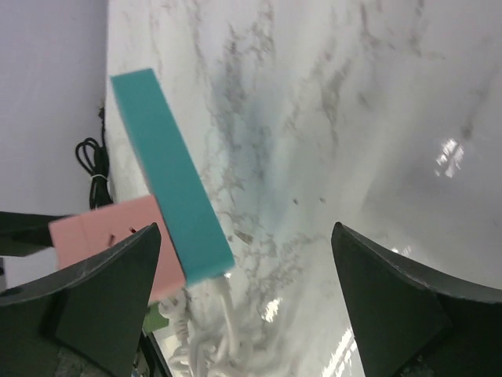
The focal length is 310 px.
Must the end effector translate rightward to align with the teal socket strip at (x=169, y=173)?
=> no
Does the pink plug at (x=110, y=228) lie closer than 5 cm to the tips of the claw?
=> no
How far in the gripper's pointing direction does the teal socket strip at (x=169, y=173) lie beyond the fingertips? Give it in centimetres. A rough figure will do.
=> Estimated 6 cm.
